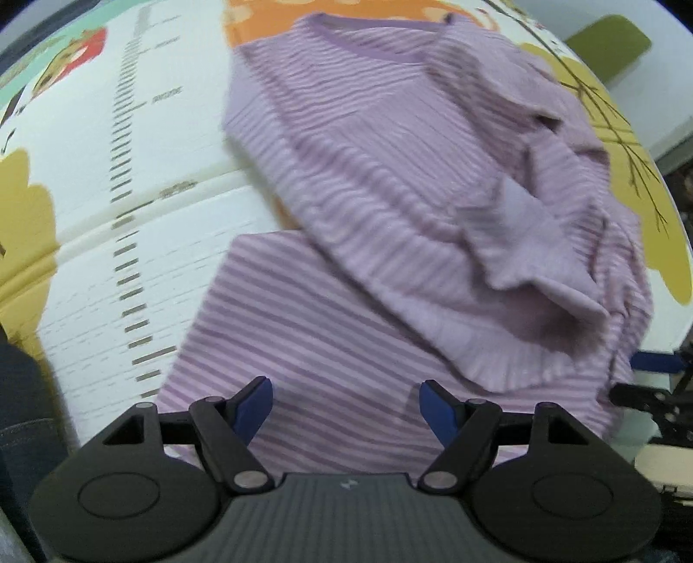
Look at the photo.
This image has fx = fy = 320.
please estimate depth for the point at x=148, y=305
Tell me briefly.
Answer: About 17.5 cm from the camera.
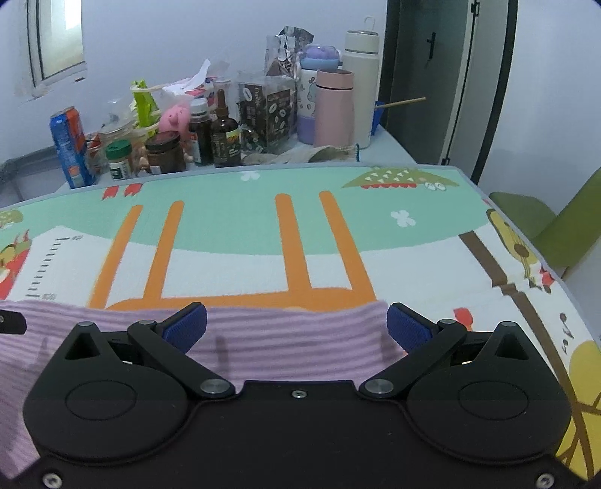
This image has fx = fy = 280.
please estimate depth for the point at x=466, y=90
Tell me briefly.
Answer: About 128.6 cm from the camera.
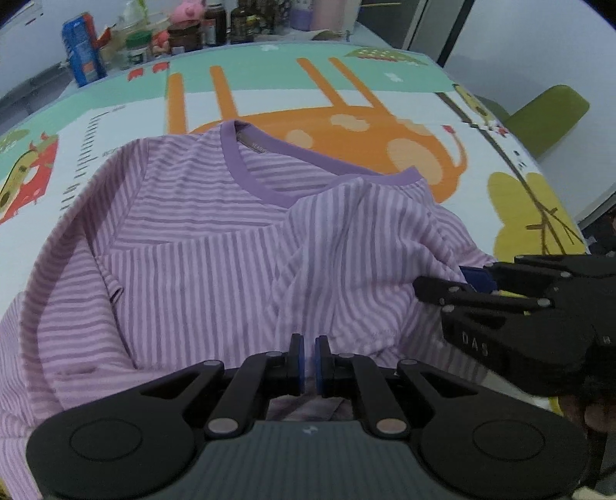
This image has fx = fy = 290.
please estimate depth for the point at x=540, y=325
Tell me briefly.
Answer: About 9.4 cm from the camera.
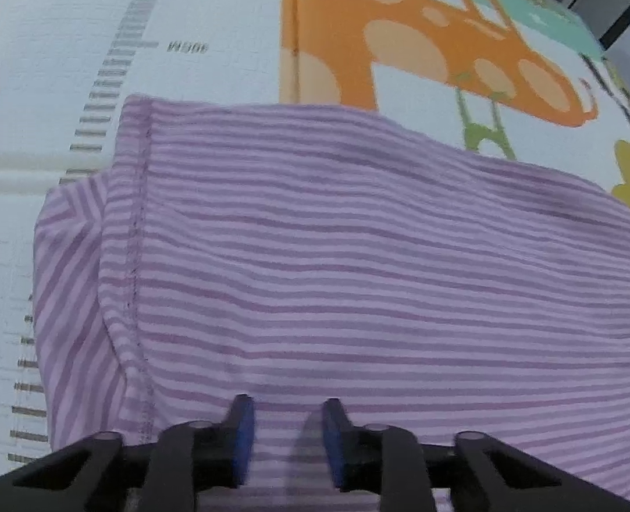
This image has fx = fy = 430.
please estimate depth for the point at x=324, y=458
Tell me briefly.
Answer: About 16.9 cm from the camera.
